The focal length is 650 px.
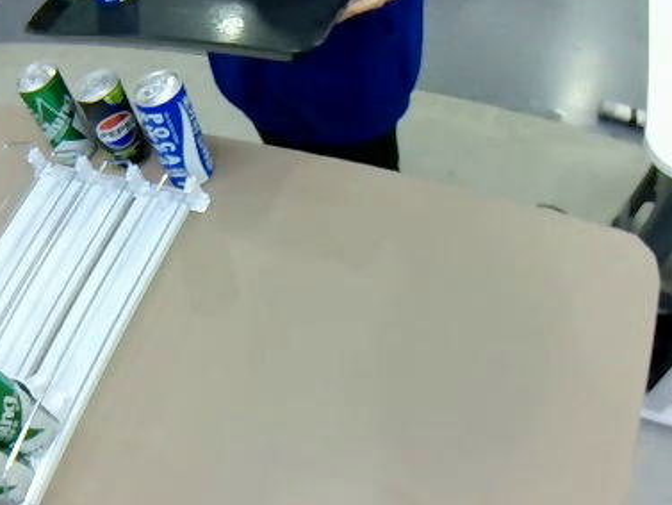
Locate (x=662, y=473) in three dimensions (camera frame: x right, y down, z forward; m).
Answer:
(0.730, 0.469, 1.250)

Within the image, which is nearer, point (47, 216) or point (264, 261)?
point (264, 261)

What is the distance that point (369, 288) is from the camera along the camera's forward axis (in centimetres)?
61.4

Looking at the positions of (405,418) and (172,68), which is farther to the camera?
(172,68)

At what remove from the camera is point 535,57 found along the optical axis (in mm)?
2076

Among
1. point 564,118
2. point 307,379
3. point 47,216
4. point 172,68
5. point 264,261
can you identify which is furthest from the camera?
point 172,68

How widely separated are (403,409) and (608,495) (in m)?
0.194

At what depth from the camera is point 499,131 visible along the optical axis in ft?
6.225

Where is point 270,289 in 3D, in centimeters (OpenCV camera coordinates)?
(-6.3, 3.6, 62.1)

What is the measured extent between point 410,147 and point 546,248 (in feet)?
4.264

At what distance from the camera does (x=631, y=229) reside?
1.620 meters

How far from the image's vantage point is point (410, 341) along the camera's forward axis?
579 mm

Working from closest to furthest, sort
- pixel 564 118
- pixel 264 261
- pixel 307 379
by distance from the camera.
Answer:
1. pixel 307 379
2. pixel 264 261
3. pixel 564 118

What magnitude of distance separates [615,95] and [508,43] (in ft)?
1.346

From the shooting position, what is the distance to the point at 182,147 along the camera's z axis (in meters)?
0.650

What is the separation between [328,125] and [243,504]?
2.007 feet

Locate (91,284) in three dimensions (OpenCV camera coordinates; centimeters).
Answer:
(-25.2, 2.9, 63.8)

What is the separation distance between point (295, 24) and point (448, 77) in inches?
60.93

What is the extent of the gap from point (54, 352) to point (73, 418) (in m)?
0.078

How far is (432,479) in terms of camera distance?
50.8cm

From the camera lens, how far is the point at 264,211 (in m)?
0.674

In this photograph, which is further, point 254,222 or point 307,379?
point 254,222

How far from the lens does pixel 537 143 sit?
73.31 inches
